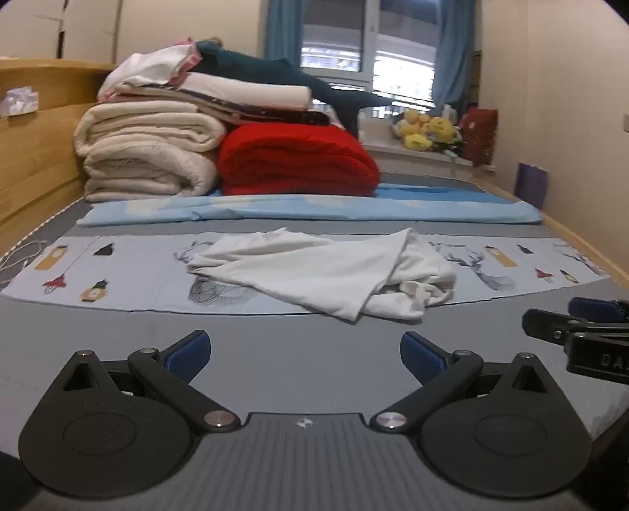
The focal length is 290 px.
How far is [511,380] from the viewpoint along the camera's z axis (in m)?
0.07

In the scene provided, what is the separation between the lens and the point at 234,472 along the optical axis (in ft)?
0.14

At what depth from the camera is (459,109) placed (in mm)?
1748

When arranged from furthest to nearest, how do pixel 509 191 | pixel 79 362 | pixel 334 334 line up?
pixel 509 191
pixel 334 334
pixel 79 362

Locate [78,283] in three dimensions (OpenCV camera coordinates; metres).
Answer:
(-0.481, 0.043, 0.473)

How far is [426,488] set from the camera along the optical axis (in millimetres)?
38

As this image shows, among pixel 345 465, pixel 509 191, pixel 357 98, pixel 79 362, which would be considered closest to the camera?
pixel 345 465

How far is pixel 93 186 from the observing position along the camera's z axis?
0.86m

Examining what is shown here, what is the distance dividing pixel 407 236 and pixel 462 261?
0.728 feet

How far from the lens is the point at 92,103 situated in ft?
2.79

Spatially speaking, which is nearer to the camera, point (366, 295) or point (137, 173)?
point (366, 295)

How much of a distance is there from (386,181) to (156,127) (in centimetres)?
97.7

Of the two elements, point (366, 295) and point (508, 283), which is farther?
point (508, 283)

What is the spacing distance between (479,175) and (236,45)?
5.084 ft

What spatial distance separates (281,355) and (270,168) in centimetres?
70.4

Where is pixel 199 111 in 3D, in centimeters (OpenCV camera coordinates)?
(-37.9, -53.1, 88.1)

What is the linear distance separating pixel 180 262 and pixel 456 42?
2.40 metres

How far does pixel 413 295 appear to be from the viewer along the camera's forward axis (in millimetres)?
488

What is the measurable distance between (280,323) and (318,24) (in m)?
2.35

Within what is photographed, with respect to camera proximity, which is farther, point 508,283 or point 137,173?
point 137,173

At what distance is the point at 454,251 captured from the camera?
708mm

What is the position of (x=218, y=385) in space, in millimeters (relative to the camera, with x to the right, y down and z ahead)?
(-112, 154, 333)

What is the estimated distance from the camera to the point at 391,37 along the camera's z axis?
5.902ft
